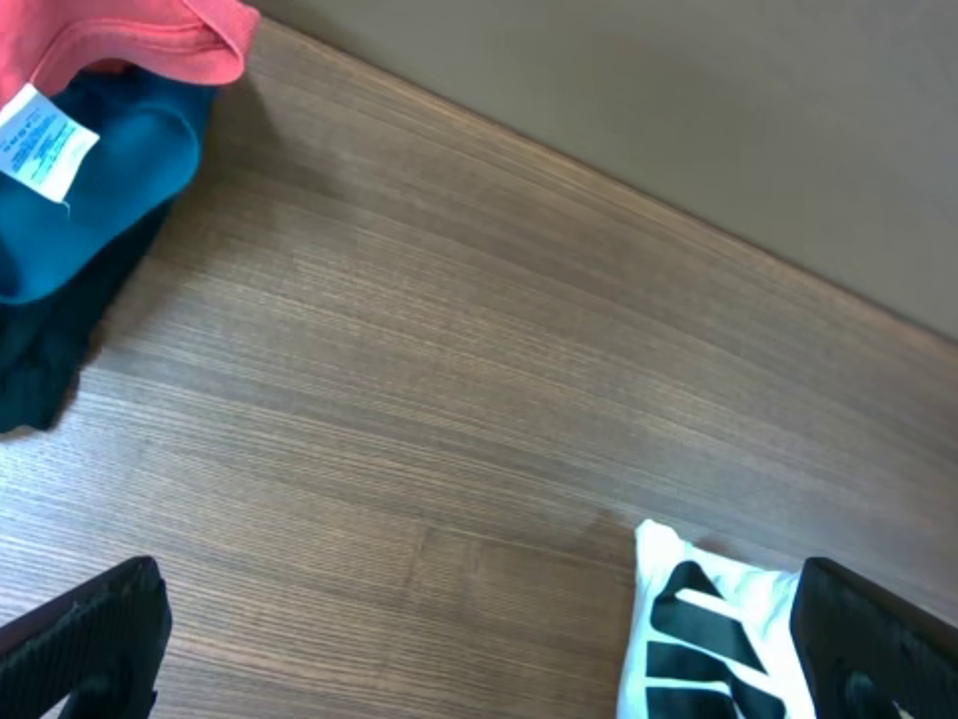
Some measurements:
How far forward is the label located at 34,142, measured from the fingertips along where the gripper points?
7.8 inches
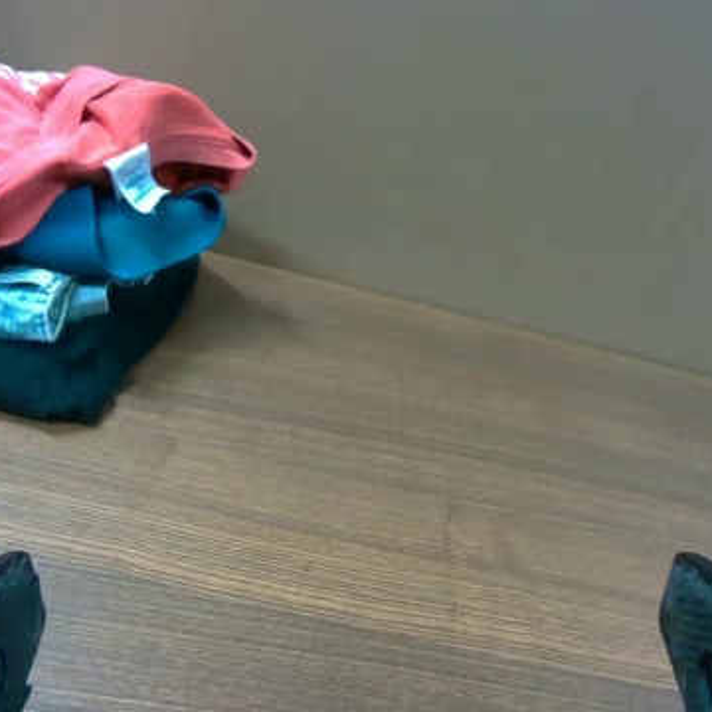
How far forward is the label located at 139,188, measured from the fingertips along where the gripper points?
13.0 inches
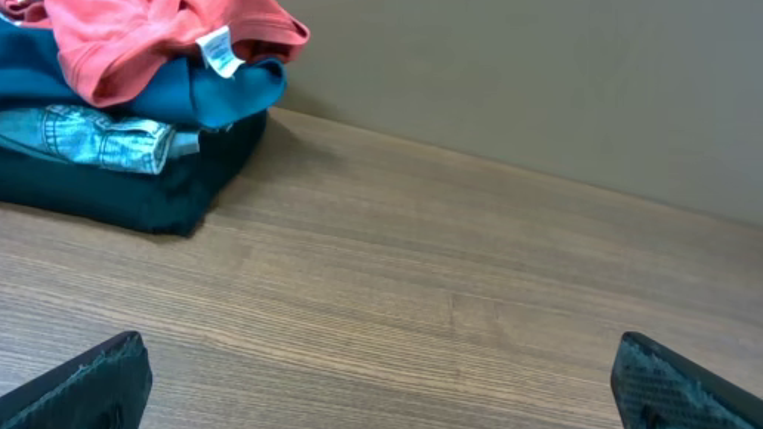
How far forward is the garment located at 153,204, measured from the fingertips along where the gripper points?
9.5 inches
